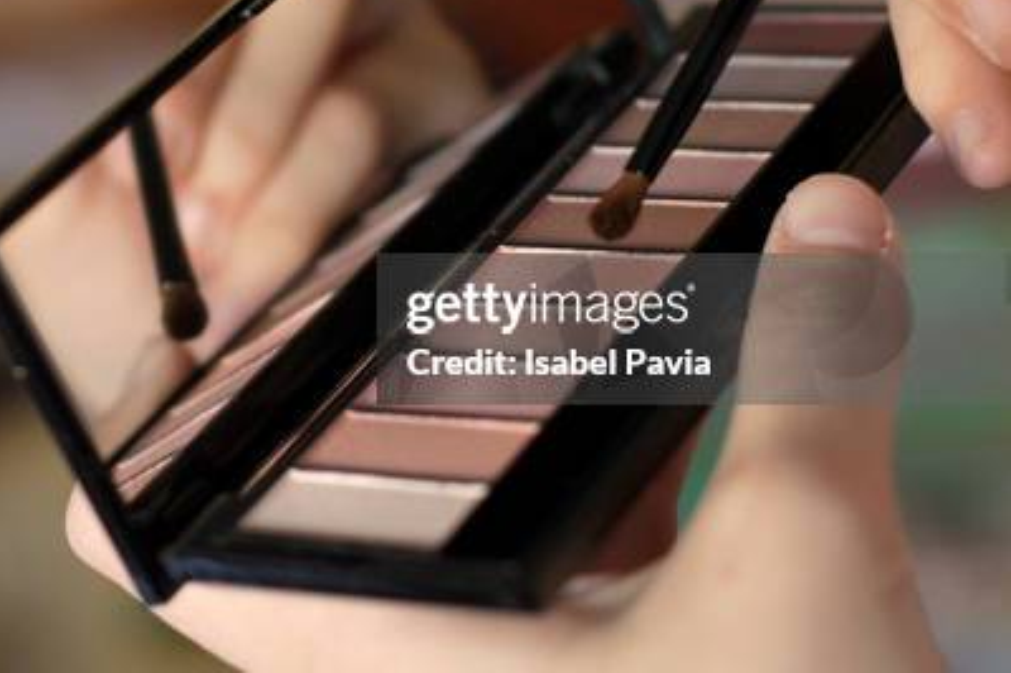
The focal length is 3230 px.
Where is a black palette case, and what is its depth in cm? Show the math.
Location: (468, 185)
Opposite edges: (104, 519), (878, 11)
Size in pixels = √((878 - 104)² + (519 - 11)²) = 926 px
Real size ≈ 11.2 cm
Distance = focal length × real size / size in pixels = 3230 × 11.2 / 926 = 39.1 cm
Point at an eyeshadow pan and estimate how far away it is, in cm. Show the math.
Location: (362, 509)
Opposite edges: (248, 509), (471, 509)
Size in pixels = 471 - 248 = 223 px
Real size ≈ 2.4 cm
Distance = focal length × real size / size in pixels = 3230 × 2.4 / 223 = 34.8 cm
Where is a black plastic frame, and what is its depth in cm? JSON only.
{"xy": [307, 350], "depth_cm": 38.5}
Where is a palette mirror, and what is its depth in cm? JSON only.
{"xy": [304, 137], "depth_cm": 42.8}
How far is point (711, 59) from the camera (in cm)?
39.2
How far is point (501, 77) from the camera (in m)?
0.447
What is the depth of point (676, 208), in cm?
37.8
